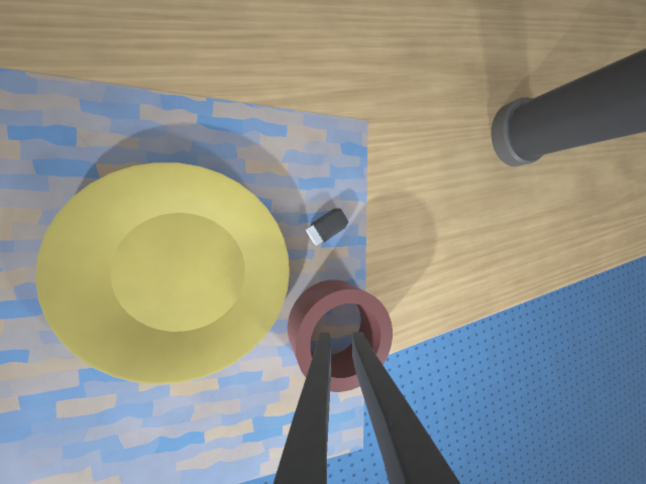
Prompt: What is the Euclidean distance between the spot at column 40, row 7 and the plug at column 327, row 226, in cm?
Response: roughly 30.2 cm

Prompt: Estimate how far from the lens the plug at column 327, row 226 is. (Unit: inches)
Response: roughly 10.9 in

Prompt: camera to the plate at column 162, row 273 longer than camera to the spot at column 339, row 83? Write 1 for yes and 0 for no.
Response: 0

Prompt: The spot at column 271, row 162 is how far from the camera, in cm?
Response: roughly 26.8 cm

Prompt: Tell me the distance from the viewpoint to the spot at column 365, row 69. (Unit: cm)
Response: roughly 29.4 cm

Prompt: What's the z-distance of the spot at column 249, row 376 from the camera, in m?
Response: roughly 0.273 m

